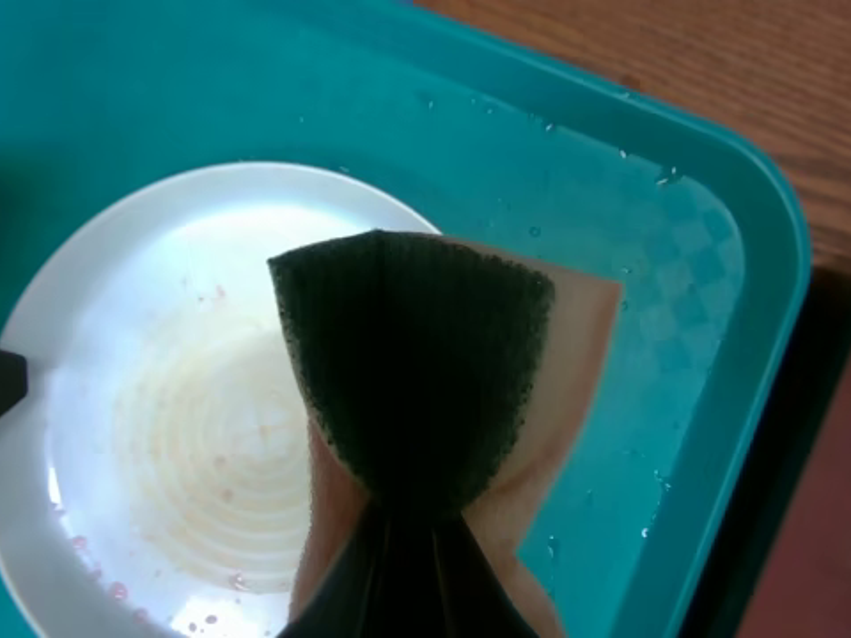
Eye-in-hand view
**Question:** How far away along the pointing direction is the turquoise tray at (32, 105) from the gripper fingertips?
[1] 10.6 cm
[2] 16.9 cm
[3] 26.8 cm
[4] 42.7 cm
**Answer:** [2]

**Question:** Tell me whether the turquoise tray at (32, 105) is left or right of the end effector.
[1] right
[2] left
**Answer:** [2]

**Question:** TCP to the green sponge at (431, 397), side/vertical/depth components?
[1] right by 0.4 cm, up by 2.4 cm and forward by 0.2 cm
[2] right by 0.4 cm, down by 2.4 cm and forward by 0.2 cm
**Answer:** [1]

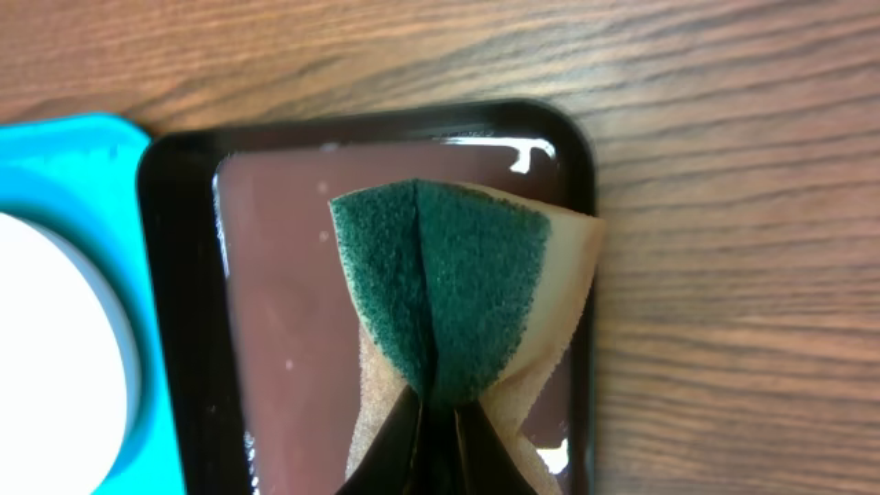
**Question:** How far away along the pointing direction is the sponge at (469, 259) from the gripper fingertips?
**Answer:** 0.8 cm

